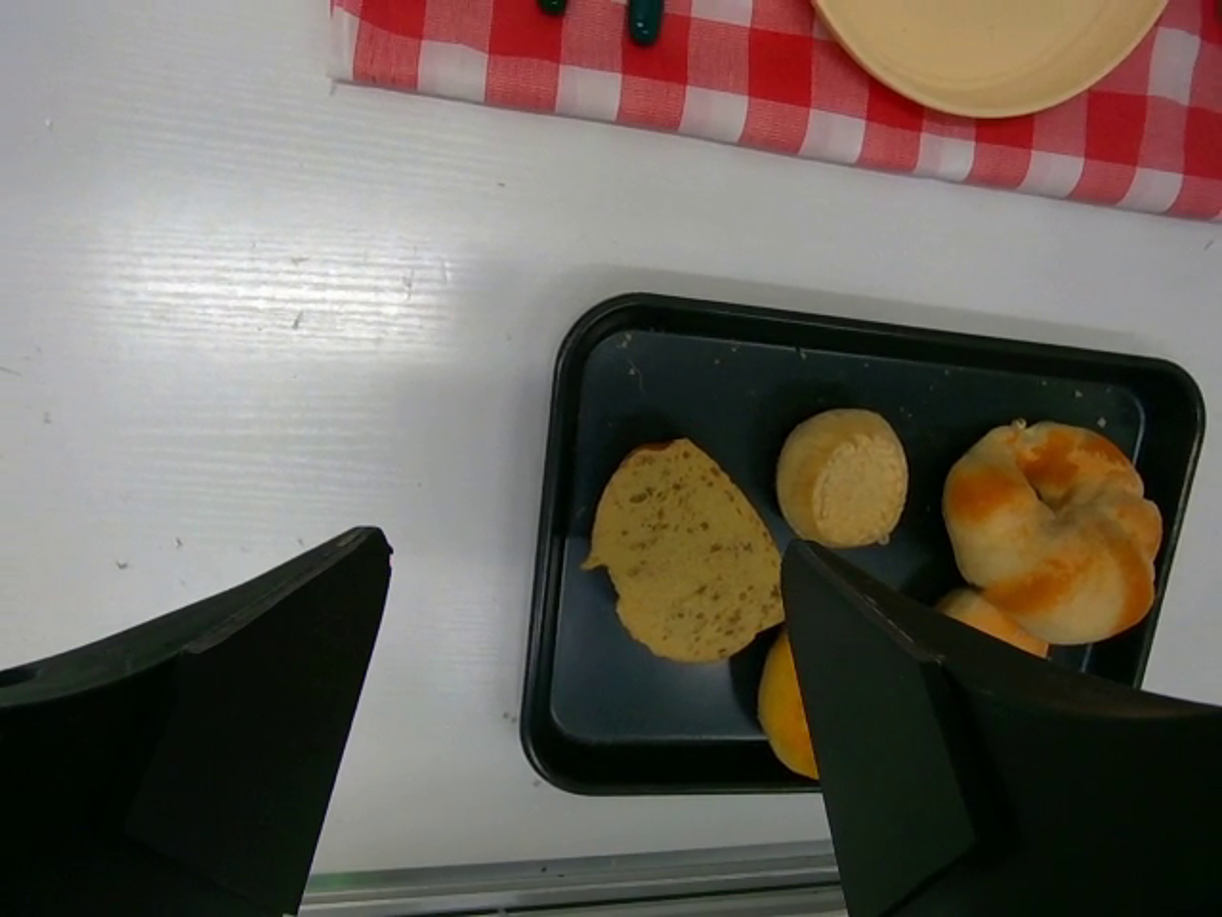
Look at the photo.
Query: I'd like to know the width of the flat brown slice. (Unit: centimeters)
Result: Around 7.6 cm
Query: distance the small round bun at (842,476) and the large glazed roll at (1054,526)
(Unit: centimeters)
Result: Around 10.7 cm
